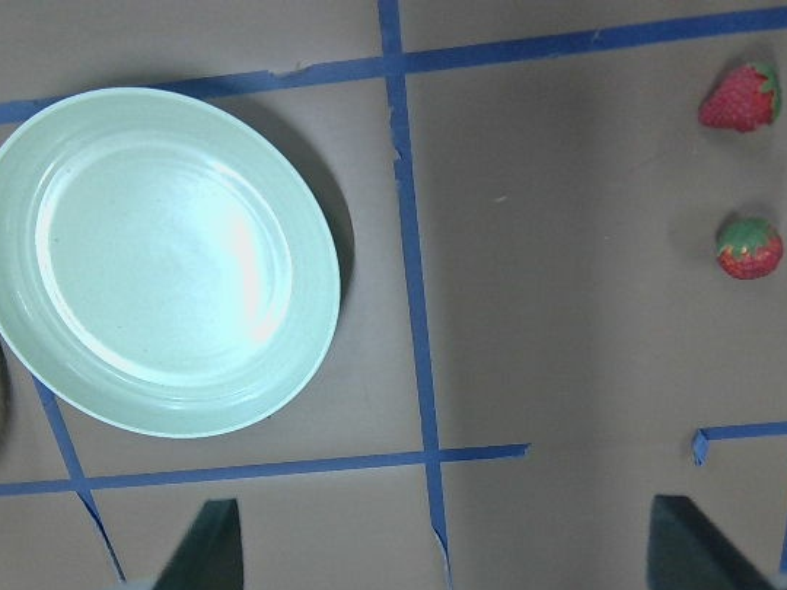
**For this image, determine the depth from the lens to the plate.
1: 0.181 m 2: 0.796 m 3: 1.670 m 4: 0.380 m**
4: 0.380 m

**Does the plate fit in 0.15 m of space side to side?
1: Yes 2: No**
2: No

